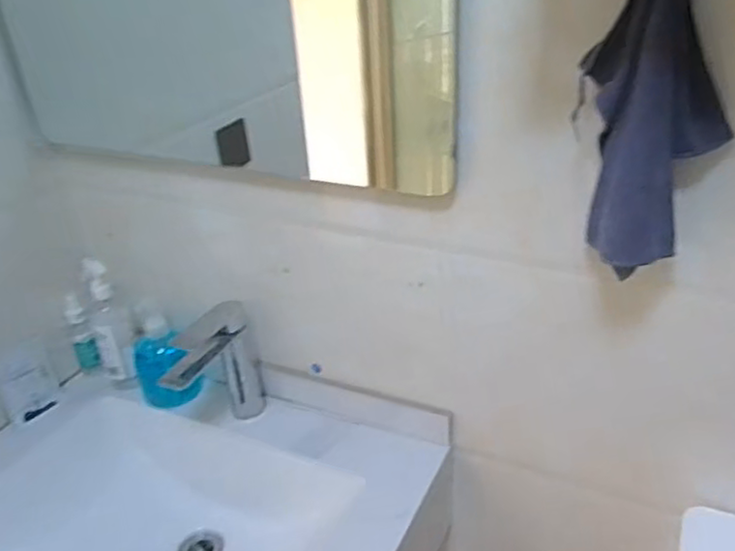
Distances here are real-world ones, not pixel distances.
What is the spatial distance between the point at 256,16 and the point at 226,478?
92.2 centimetres

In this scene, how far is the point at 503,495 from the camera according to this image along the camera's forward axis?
0.990 metres

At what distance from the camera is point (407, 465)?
2.903 feet

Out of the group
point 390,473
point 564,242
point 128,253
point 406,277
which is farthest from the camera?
point 128,253

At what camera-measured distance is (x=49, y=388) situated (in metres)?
1.053

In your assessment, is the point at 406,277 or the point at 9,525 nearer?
the point at 406,277

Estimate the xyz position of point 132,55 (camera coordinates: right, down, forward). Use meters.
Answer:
(-0.387, -0.363, 1.114)

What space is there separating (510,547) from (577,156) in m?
0.682

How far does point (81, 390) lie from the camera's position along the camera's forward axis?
41.76 inches

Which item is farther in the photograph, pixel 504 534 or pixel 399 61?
pixel 399 61

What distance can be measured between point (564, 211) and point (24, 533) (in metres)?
0.837

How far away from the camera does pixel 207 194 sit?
0.899 meters

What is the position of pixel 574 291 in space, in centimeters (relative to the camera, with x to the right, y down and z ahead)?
(22.1, 1.7, 68.9)

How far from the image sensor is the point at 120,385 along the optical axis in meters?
1.049

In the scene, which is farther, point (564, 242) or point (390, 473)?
point (390, 473)

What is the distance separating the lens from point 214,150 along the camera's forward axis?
1.309 m

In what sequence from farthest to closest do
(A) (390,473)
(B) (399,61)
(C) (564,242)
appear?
(B) (399,61)
(A) (390,473)
(C) (564,242)

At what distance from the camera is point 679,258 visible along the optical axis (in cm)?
61.3

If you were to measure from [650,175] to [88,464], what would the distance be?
87.6 centimetres

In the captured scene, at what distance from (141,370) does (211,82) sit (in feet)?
1.919

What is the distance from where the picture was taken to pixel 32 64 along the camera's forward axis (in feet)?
3.141

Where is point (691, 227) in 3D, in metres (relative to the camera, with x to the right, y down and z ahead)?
(0.300, -0.044, 0.593)

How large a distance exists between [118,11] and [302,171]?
0.610 m
